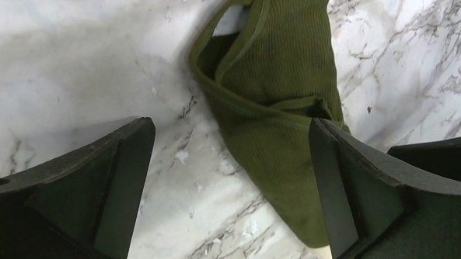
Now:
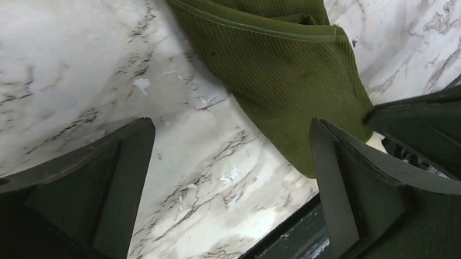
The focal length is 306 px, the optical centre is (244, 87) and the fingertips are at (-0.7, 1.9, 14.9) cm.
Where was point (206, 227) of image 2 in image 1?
out of view
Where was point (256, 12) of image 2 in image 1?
[275, 95]
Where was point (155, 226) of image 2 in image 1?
out of view
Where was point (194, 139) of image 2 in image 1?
[221, 199]
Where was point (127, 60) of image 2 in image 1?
[172, 138]
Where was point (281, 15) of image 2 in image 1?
[297, 97]
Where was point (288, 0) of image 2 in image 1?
[305, 84]
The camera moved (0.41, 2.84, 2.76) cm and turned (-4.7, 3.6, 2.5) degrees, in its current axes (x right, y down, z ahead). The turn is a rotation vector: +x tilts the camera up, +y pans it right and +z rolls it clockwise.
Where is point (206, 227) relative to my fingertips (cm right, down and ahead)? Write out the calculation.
In image 1: out of view, so can't triangulate
Estimated depth ≈ 20.9 cm
Right of the camera = (x - centre x) × depth / focal length = (206 - 244) × 20.9 / 306 = -2.6 cm
Down from the camera = (y - centre y) × depth / focal length = (227 - 87) × 20.9 / 306 = 9.6 cm
From the fingertips = (right, down, depth) - fingertips = (-2.6, 9.6, 20.9) - (-0.7, 1.9, 14.9) = (-1.9, 7.7, 6.0) cm
Would the fingertips close on that exact spot? no
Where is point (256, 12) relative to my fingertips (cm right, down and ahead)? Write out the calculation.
In image 1: (275, 95)
Lens distortion: small
With the camera's turn undone = (275, 95) rotated by (4.7, -3.6, -2.5) degrees = (255, 69)
Disparity in y = 69 - 12 = 57 px
Pixels from centre = 69 - 87 = -18 px
Depth = (focal length × move down - pixels from centre × move ahead) / disparity = (306 × 2.84 - (-18) × 2.76) / 57 = (869.04 - (-49.68)) / 57 = 918.72 / 57 = 16.1 cm
Right of the camera = (x - centre x) × depth / focal length = (256 - 244) × 16.1 / 306 = 0.6 cm
Down from the camera = (y - centre y) × depth / focal length = (12 - 87) × 16.1 / 306 = -3.9 cm
From the fingertips = (right, down, depth) - fingertips = (0.6, -3.9, 16.1) - (-0.7, 1.9, 14.9) = (1.3, -5.8, 1.2) cm
Would the fingertips close on that exact spot? no
